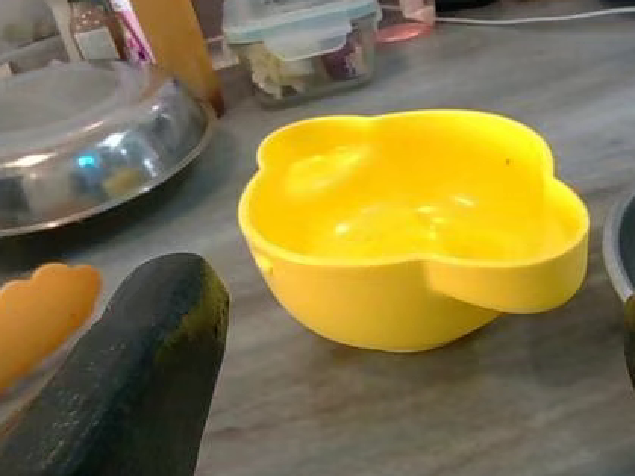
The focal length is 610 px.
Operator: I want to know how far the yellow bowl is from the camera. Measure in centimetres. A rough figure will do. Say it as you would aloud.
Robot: twenty-five centimetres
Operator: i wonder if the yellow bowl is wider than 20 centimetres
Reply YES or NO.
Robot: NO
